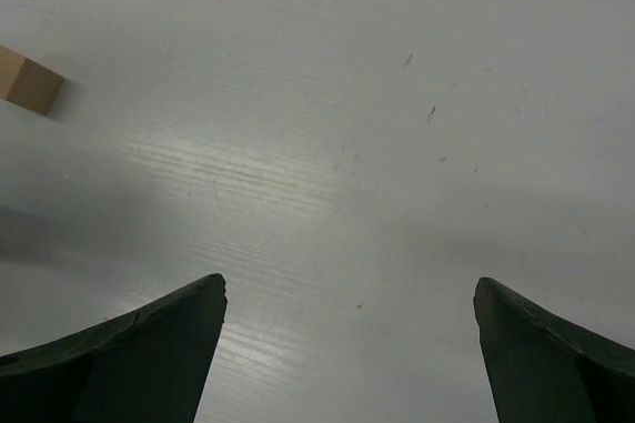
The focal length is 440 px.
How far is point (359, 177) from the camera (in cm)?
26.1
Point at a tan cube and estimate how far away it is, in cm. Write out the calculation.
Location: (30, 84)
Endpoints: (12, 103), (33, 61)
Apparent size = √((33 − 12)² + (103 − 61)²) = 47 px
True size ≈ 2.9 cm
Depth = focal length × true size / apparent size = 440 × 2.9 / 47 = 27.1 cm
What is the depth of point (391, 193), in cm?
25.8
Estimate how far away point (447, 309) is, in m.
0.248
